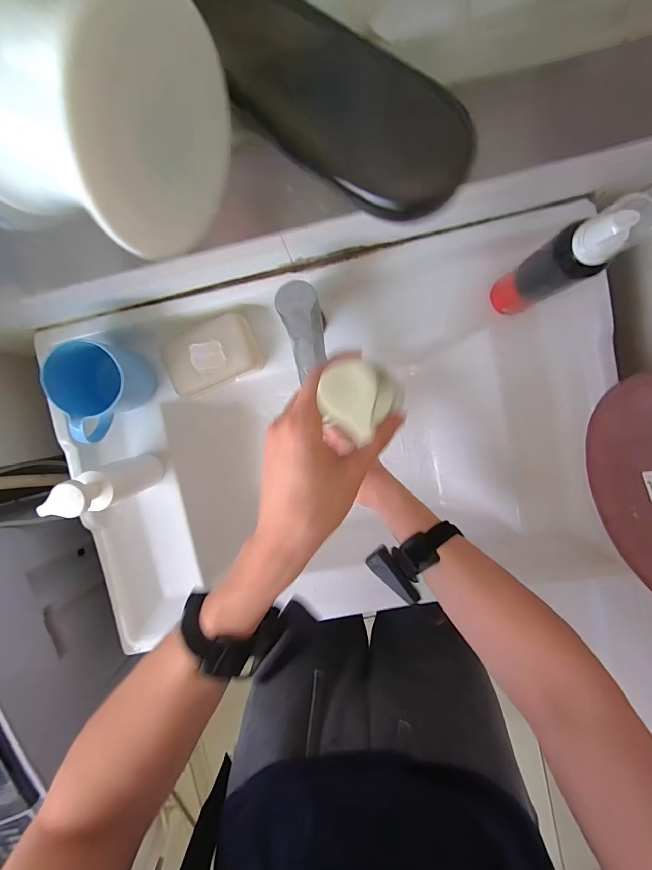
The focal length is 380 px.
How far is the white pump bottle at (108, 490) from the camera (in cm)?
45.7
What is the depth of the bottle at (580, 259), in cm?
36.6
